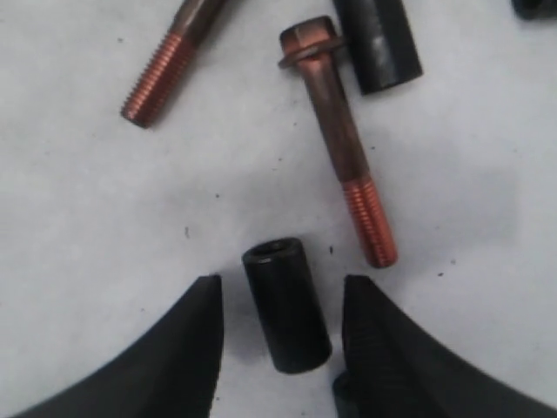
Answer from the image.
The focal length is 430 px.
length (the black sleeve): 3.6 centimeters.
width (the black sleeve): 1.6 centimeters.
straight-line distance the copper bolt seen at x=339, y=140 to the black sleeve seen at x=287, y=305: 4.6 centimeters.
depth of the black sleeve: 11.3 centimeters.
